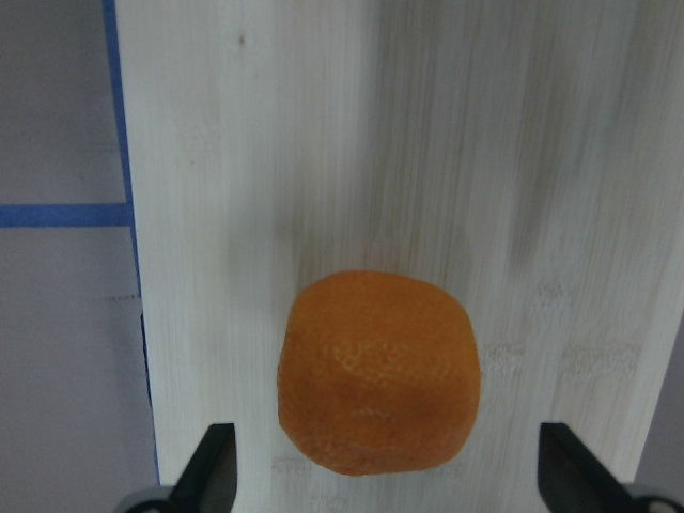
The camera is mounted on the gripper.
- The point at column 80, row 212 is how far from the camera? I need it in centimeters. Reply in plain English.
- Its depth is about 20.4cm.
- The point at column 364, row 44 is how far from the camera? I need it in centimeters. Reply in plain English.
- Its depth is about 18.3cm.
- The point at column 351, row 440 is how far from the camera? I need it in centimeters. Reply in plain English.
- Its depth is about 15.4cm.
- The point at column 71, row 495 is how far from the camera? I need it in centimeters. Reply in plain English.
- Its depth is about 25.1cm.
